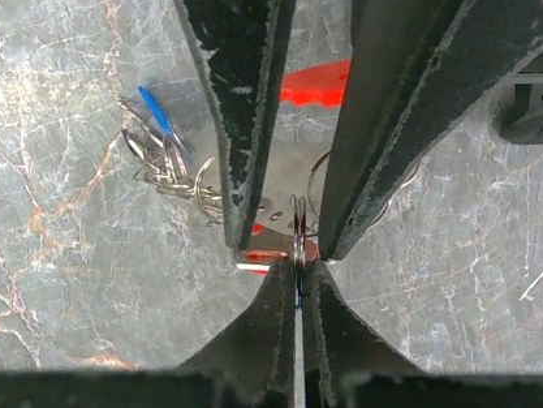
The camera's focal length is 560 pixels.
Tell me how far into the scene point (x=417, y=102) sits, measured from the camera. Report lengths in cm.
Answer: 7.9 centimetres
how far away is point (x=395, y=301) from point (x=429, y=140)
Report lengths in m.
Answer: 0.321 metres
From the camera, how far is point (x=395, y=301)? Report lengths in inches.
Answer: 15.4 inches
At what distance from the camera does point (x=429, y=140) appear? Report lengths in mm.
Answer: 87 millimetres
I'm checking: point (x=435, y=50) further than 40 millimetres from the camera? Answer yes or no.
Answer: yes
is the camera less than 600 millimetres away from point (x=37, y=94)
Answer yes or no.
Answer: yes
